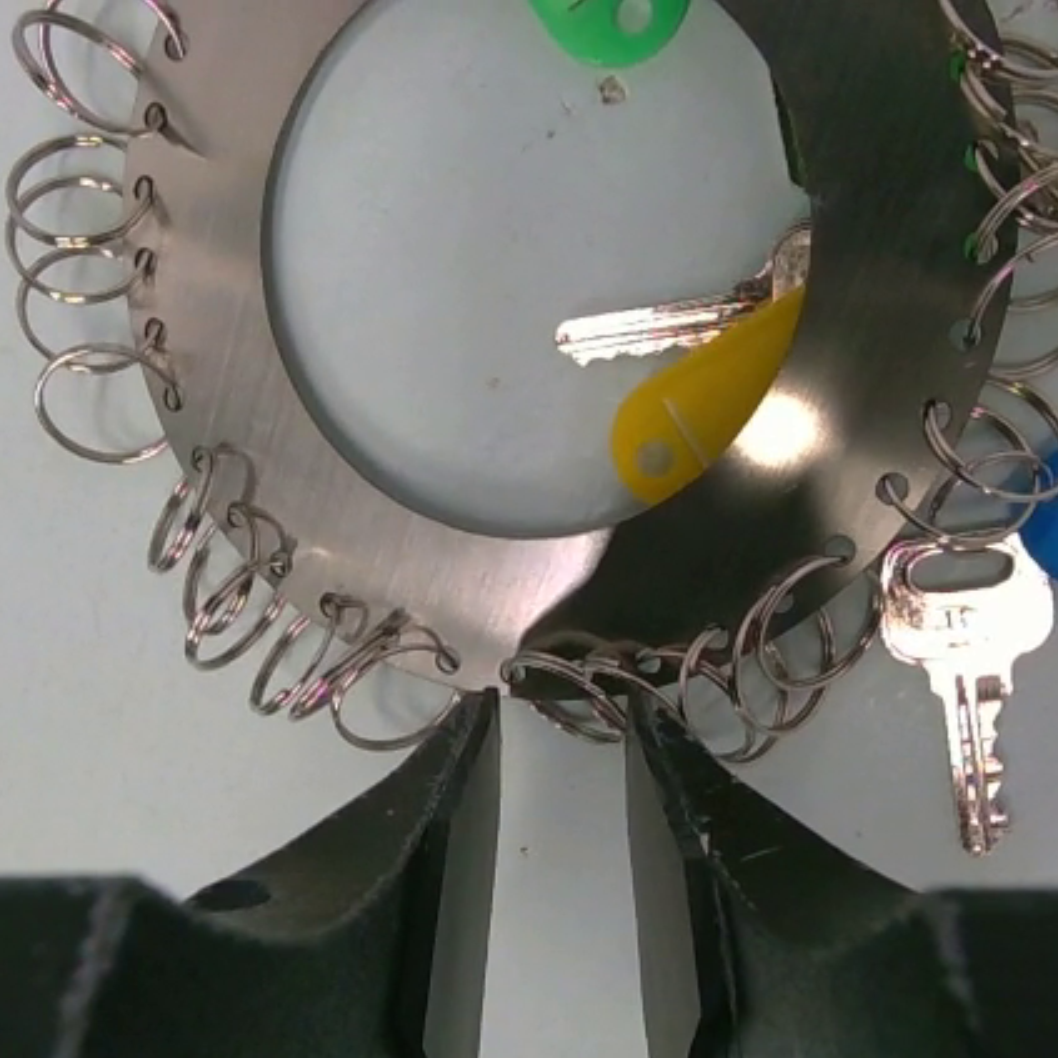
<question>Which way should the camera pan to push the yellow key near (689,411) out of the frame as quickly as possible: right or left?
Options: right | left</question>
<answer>left</answer>
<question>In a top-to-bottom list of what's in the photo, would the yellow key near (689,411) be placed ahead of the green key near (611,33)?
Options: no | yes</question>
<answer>no</answer>
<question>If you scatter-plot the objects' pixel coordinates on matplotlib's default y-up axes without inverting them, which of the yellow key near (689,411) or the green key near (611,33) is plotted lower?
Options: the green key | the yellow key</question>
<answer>the green key</answer>
